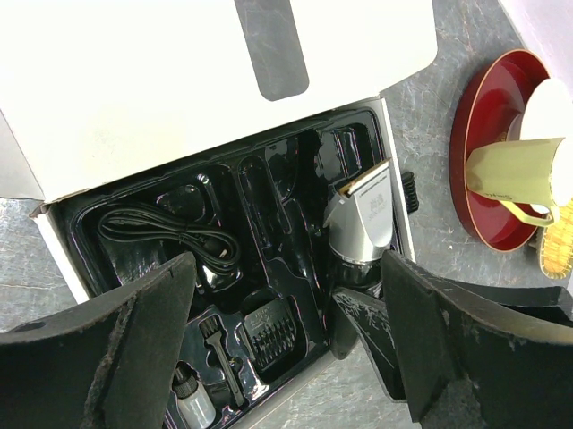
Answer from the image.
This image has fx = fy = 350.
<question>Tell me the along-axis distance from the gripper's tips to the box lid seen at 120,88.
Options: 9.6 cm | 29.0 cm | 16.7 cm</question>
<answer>9.6 cm</answer>
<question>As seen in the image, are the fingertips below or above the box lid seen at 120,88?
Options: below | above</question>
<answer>below</answer>
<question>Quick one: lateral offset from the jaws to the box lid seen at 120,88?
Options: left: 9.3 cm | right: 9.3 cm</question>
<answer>left: 9.3 cm</answer>
